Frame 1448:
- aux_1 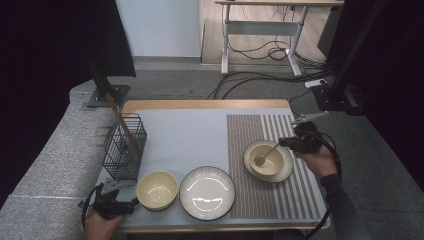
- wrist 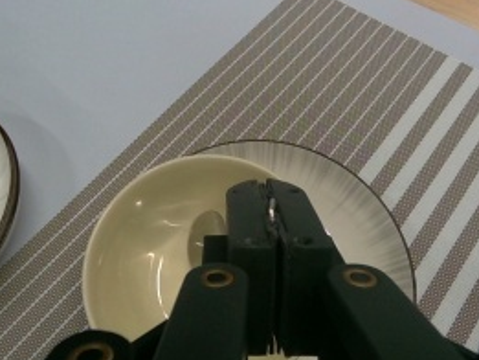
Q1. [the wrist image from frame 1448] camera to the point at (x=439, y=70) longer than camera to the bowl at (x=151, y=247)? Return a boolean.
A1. true

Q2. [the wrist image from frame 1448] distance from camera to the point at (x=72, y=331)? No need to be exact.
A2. 25 centimetres

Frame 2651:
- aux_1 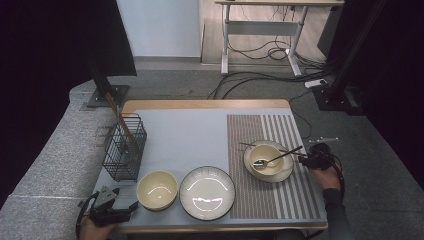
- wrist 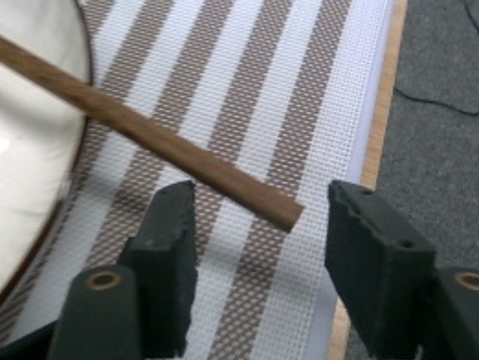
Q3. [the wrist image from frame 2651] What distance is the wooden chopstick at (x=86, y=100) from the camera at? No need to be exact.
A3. 9 centimetres

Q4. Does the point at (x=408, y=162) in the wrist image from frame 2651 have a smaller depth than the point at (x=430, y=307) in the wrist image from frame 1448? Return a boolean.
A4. false

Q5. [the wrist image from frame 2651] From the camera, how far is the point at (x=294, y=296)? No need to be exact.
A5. 12 centimetres

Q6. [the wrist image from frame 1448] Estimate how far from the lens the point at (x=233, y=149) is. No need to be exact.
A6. 27 centimetres

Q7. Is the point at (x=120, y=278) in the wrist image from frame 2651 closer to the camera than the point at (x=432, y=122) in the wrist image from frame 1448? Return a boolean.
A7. true

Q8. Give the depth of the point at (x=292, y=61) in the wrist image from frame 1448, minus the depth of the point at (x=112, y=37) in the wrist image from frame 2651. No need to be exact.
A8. 19 centimetres

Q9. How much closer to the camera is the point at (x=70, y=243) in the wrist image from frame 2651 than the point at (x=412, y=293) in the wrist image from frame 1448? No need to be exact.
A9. 10 centimetres

